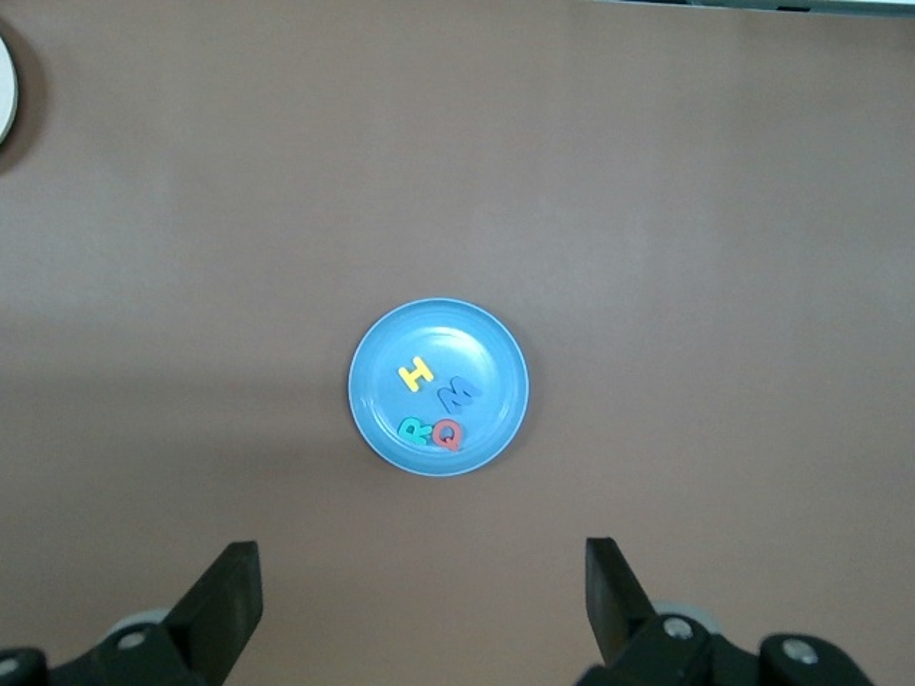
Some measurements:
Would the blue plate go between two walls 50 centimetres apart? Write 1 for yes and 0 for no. 1
